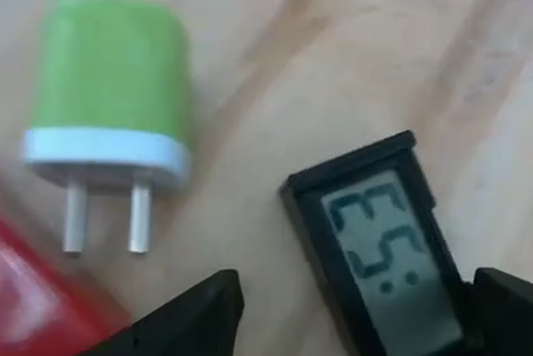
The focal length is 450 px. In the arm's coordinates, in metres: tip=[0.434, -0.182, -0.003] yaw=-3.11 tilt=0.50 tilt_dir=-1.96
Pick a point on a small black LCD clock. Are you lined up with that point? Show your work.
Small black LCD clock: at (390, 284)
Spot straight below the gripper: (352, 284)
Offset right in the image ≈ 0.008 m
Offset up in the image ≈ 0.001 m
Image right, in the arm's axes = (cos(yaw), sin(yaw)) = (cos(-3.11), sin(-3.11)) = (-1.000, -0.032)
Image up, in the arm's axes = (-sin(yaw), cos(yaw)) = (0.032, -1.000)
Move = offset right × image right + offset up × image up = 0.008 × (-1.000, -0.032) + 0.001 × (0.032, -1.000) = (-0.008, -0.001) m
Target = tip + move = (0.434, -0.182) + (-0.008, -0.001) = (0.426, -0.183) m
Distance to move = √((-0.008)² + (-0.001)²) = 0.008 m
Lined up (within 0.02 m)? 0.008 < 0.02, so yes
